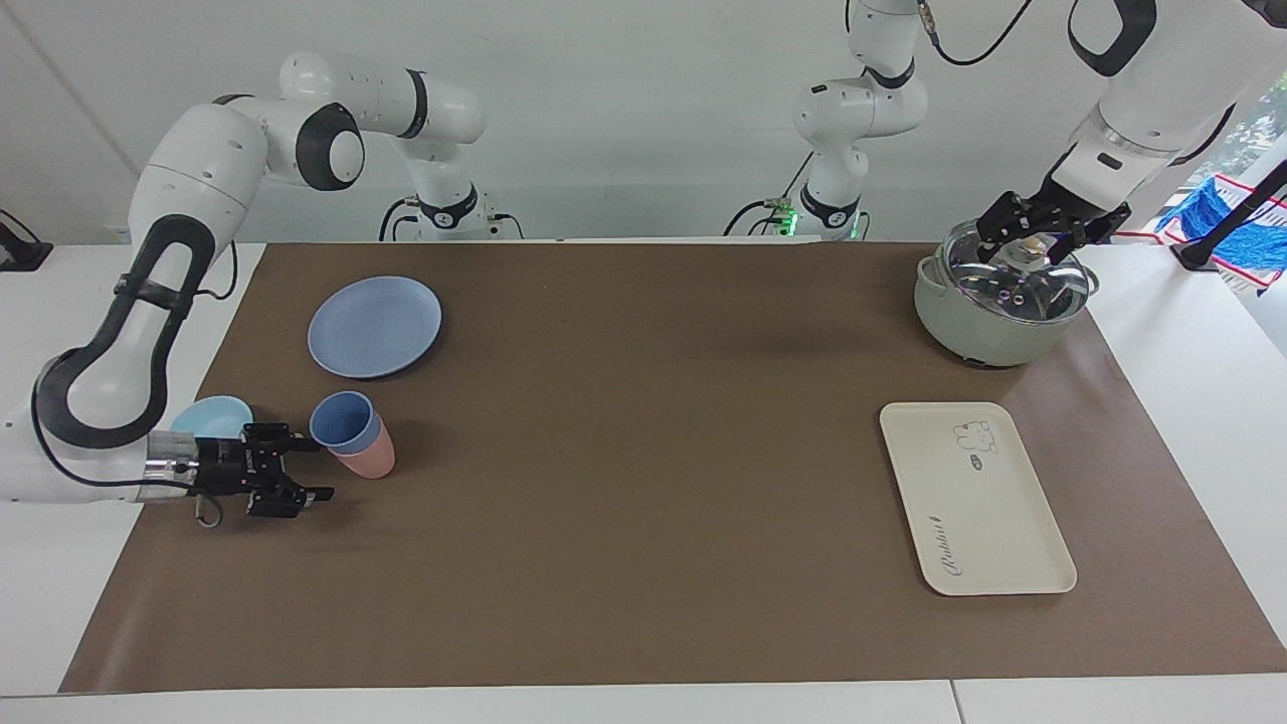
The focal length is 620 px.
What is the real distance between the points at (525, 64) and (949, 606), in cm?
149.4
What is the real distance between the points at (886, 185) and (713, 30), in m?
0.768
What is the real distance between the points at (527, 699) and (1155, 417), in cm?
109.3
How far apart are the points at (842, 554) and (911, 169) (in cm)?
143.8
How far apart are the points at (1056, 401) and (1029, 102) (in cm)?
110.8
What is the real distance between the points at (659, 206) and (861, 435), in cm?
118.4
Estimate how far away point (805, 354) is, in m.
1.097
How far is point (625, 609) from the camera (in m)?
0.839
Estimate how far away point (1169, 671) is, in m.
0.810
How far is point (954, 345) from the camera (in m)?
1.059
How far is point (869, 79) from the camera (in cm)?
111.9
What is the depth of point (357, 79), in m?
0.897
